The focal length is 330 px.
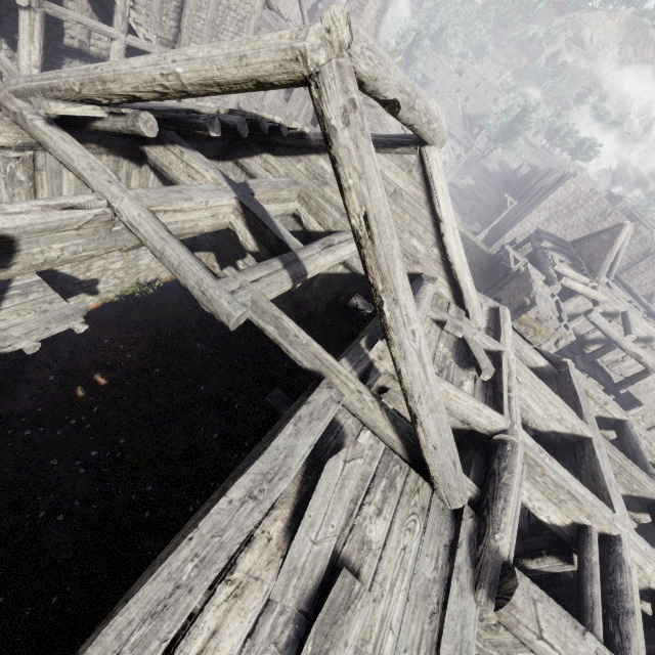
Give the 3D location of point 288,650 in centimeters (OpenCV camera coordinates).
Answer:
(-31, 253, 257)

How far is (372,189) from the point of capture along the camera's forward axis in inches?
125

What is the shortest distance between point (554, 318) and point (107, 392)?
15.5 meters

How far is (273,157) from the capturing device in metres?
8.38

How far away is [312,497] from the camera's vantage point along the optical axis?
3.28m

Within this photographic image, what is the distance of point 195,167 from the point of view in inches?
255

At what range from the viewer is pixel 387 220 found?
329cm

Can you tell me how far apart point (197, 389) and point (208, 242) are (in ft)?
16.1

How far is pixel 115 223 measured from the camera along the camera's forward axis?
473cm

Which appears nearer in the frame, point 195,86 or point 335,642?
point 335,642

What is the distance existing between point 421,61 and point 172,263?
253ft

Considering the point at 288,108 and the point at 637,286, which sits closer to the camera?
the point at 288,108

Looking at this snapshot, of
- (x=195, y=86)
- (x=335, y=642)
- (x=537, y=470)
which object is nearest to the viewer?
(x=335, y=642)

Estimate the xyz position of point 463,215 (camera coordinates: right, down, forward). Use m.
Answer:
(15.68, -12.96, 37.88)

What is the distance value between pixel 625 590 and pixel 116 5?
60.0ft

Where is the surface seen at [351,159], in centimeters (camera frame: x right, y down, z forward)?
(23, -159, 310)

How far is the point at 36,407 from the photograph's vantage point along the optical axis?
23.9 feet

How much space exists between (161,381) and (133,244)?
16.8ft

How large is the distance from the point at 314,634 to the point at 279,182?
779 cm

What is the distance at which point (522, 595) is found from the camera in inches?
137

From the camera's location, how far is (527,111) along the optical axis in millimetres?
55719

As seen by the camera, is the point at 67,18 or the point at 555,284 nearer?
the point at 67,18

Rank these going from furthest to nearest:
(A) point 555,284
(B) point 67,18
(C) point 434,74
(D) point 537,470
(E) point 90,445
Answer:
(C) point 434,74 → (A) point 555,284 → (B) point 67,18 → (E) point 90,445 → (D) point 537,470
